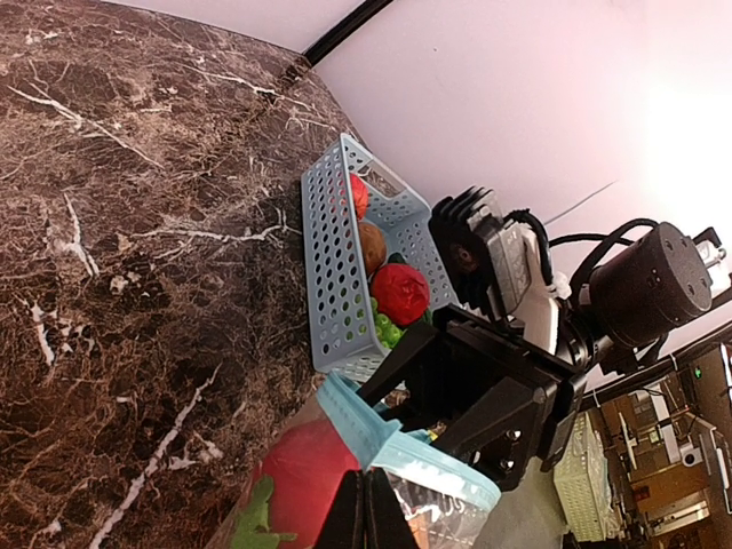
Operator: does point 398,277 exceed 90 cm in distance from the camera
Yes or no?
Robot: no
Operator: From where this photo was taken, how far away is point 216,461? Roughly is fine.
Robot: The distance from the camera to point 216,461 is 24 cm.
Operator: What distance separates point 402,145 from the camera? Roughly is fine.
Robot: From the lens, point 402,145 is about 81 cm away.
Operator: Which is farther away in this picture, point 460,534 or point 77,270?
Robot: In terms of distance to the camera, between point 460,534 and point 77,270 the larger belongs to point 77,270.
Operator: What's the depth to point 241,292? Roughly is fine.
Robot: The z-distance from the camera to point 241,292 is 34 cm.
